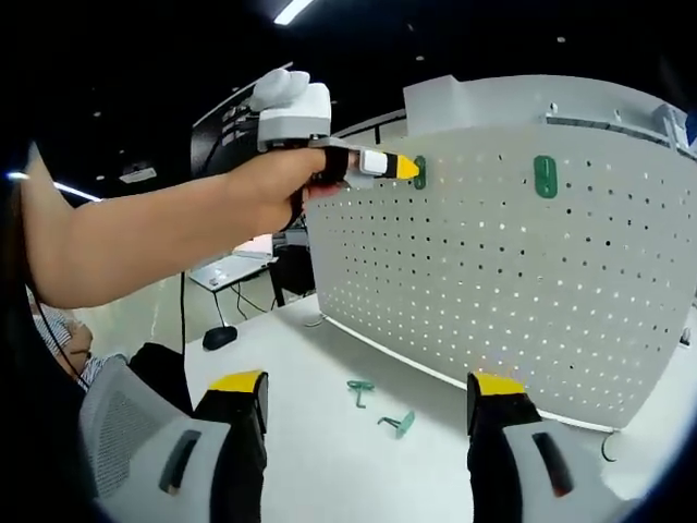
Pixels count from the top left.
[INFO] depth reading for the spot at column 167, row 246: 14 centimetres
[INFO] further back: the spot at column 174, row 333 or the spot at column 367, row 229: The spot at column 174, row 333
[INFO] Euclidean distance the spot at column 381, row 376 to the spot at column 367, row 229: 25 centimetres
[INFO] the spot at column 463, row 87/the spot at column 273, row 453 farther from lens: The spot at column 463, row 87
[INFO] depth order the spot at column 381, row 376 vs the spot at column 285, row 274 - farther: The spot at column 285, row 274
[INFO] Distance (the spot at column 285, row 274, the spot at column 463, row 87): 335 centimetres
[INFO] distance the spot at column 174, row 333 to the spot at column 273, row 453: 271 centimetres
